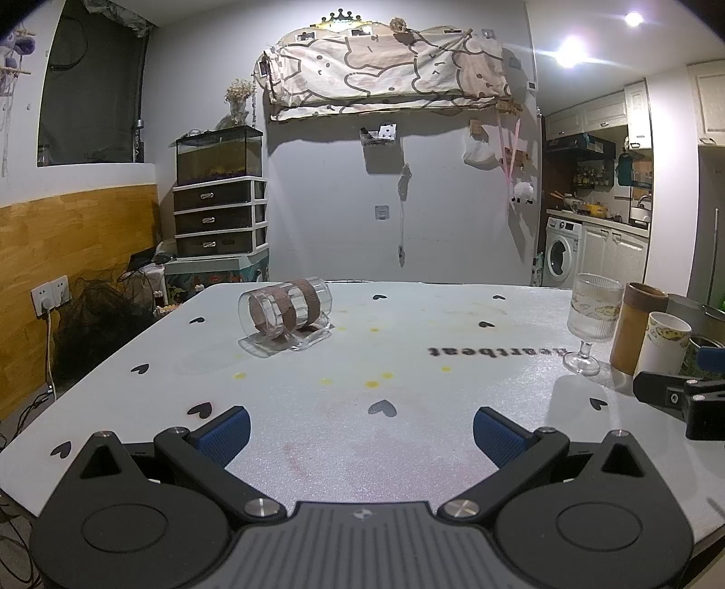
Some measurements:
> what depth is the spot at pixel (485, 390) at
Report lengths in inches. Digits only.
14.2
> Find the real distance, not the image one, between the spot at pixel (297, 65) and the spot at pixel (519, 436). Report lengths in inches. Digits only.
57.3
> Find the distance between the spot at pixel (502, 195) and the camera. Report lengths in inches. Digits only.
47.5
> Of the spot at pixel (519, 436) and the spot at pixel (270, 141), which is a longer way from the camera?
spot at pixel (270, 141)
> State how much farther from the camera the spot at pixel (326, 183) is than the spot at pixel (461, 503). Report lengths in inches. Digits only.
46.7
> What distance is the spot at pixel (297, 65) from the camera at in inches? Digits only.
40.2
